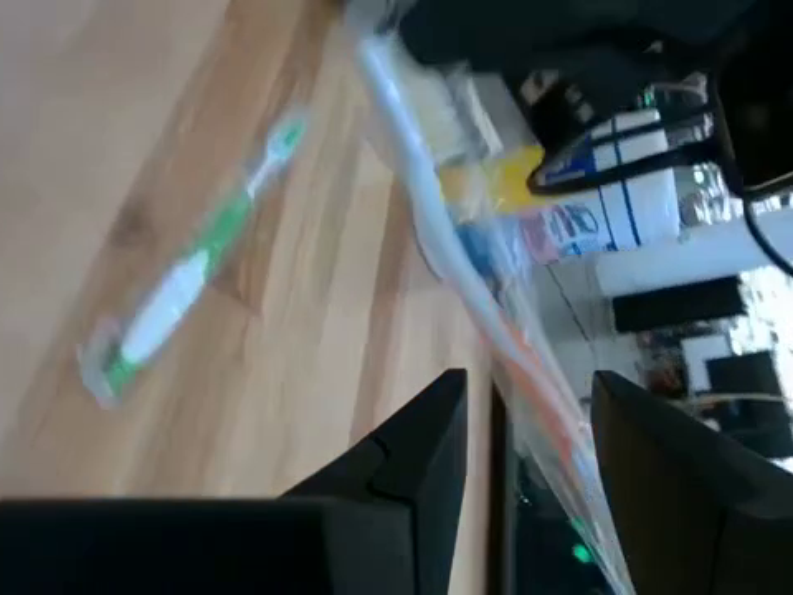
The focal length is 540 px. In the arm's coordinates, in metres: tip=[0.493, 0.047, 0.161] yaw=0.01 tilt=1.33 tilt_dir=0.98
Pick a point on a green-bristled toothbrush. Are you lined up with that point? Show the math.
Green-bristled toothbrush: at (118, 352)
Spot straight below the gripper: (5, 475)
Gap right in the image ~ 0.015 m
Gap up in the image ~ 0.050 m
Image right, in the arm's axes = (cos(yaw), sin(yaw)) = (cos(0.01), sin(0.01)) = (1.000, 0.010)
Image up, in the arm's axes = (-sin(yaw), cos(yaw)) = (-0.010, 1.000)
Move = gap right * image right + gap up * image up = 0.015 * (1.000, 0.010) + 0.050 * (-0.010, 1.000) = (0.014, 0.050) m
Goal = tip + move = (0.493, 0.047) + (0.014, 0.050) = (0.507, 0.097) m
Length of the move = sqrt(0.014**2 + 0.050**2) = 0.052 m
Lined up (within 0.02 m)? 0.052 >= 0.02, so no
